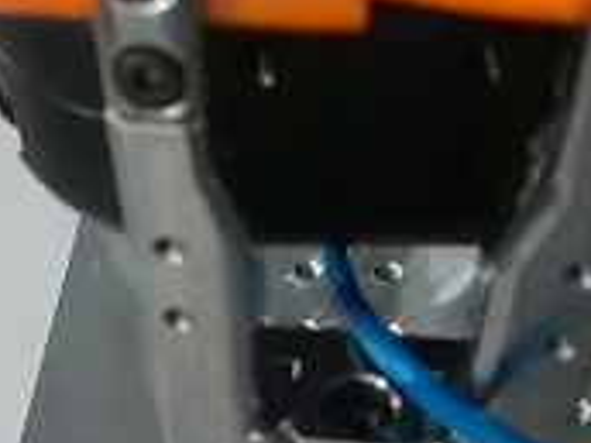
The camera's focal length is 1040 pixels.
- What's the distance between the point at (300, 376) and the point at (221, 235)?
A: 0.5 inches
B: 0.9 inches
- B: 0.9 inches
- Estimate the distance from the camera to the point at (15, 180).
A: 45.4 inches
B: 11.6 inches
C: 23.0 inches
- B: 11.6 inches
- At what distance from the camera does the point at (221, 235) appear?
A: 2.5 inches
B: 4.4 inches
C: 7.7 inches
D: 1.5 inches
- A: 2.5 inches
- What is the depth value of the point at (152, 286)?
A: 2.7 inches
B: 1.5 inches
- A: 2.7 inches
